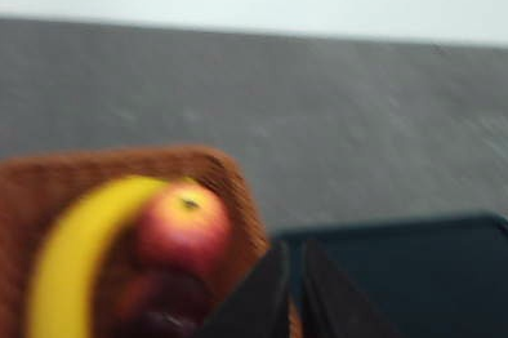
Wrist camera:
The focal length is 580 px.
Pushing the wicker basket at (23,192) from its left side in the image, would it travel toward the middle or the edge of the photo?
The middle.

As a diptych made by cutting this image in two, which panel omits the yellow banana, right or left?
Right.

Would at least one of these be false in the camera view: 'the yellow banana is right of the gripper', 'the gripper is left of the yellow banana'?
Yes.

